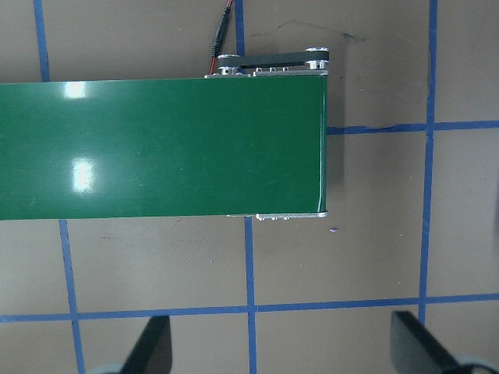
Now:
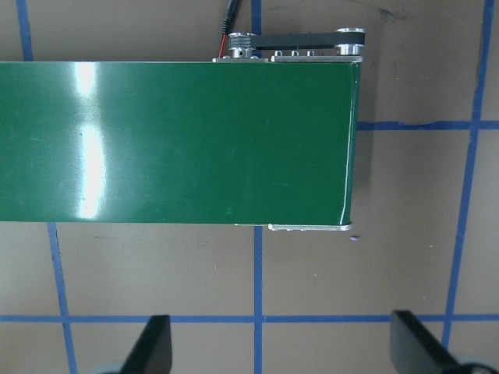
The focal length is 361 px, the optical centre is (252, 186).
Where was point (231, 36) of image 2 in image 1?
[219, 57]
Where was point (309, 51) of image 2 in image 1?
[285, 67]
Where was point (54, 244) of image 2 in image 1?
[65, 245]
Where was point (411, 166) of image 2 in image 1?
[378, 164]
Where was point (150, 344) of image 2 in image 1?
on the gripper
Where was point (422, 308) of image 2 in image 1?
[399, 293]
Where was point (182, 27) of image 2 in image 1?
[178, 52]
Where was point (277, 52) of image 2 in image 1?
[258, 69]
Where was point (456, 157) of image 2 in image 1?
[416, 154]
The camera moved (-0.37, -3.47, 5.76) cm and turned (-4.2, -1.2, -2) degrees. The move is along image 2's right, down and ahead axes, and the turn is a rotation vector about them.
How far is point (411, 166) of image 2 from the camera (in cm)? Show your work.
In image 1: (378, 164)
Lens distortion: small
With the camera's turn undone = (378, 164) rotated by (4.2, 1.2, 2) degrees = (389, 142)
Shift in y = 142 - 166 = -24 px
Pixels from centre = 142 - 186 = -44 px
Depth = (focal length × move down - pixels from centre × move ahead) / shift = (361 × (-3.47) - (-44) × 5.76) / (-24) = (-1252.67 - (-253.44)) / (-24) = -999.23 / (-24) = 41.6 cm
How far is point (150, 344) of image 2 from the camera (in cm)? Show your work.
In image 1: it moves with the camera, so can't triangulate
Depth by eye ≈ 12.1 cm
